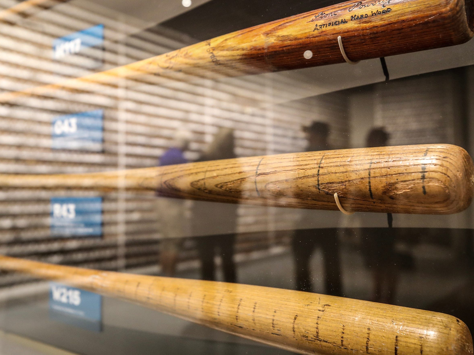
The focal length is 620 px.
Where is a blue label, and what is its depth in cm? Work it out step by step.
Position in the image: (75, 306)
Edges: (49, 292), (101, 319)
Apparent size = √((101 - 49)² + (319 - 292)²) = 59 px
Real size ≈ 11.3 cm
Distance = focal length · real size / apparent size = 620 · 11.3 / 59 = 118.7 cm
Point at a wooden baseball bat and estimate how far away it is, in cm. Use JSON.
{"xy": [302, 180], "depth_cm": 76.3}
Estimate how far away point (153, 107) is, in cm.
107.5
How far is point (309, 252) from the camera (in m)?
0.87
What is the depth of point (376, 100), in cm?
82.9
